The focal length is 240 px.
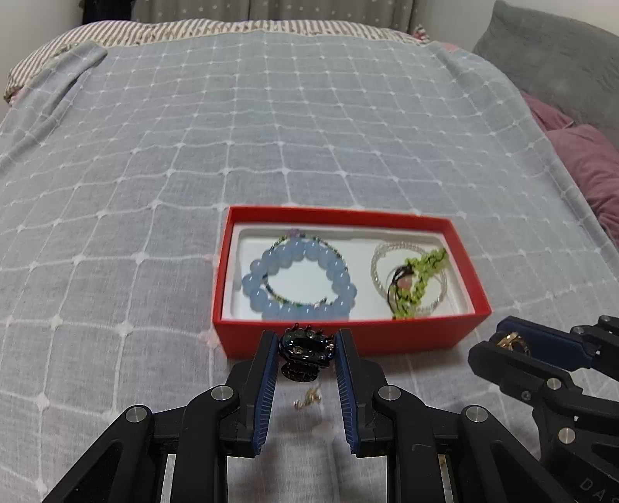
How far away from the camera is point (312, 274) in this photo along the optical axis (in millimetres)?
192

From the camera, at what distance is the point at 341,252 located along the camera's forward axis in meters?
0.207

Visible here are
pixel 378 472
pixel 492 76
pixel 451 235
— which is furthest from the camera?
pixel 492 76

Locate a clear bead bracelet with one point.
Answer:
(377, 267)

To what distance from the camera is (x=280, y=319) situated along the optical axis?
0.165 m

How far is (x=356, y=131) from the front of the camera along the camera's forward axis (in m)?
0.451

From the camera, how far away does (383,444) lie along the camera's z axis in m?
0.064

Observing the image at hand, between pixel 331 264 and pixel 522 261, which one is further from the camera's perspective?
pixel 522 261

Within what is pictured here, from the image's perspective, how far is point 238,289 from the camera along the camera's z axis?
174mm

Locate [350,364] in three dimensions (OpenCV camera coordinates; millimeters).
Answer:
(14, 36, 93)

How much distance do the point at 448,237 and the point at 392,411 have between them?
186 mm

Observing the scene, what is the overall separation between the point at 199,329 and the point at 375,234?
0.496 feet

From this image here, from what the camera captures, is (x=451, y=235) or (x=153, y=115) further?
(x=153, y=115)

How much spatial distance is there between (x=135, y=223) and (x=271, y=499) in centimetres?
26.9

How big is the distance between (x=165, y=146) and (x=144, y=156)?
35mm

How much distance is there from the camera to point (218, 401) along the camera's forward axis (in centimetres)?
7.3

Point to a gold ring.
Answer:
[513, 343]

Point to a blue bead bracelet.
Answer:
(294,281)

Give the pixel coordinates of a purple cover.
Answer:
[580,163]

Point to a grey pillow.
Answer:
(561,62)

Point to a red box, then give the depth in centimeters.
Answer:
(401,334), 16.7 centimeters

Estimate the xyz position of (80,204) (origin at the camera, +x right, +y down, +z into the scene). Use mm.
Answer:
(-283, -68, 258)

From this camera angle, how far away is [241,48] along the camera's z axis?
594 millimetres
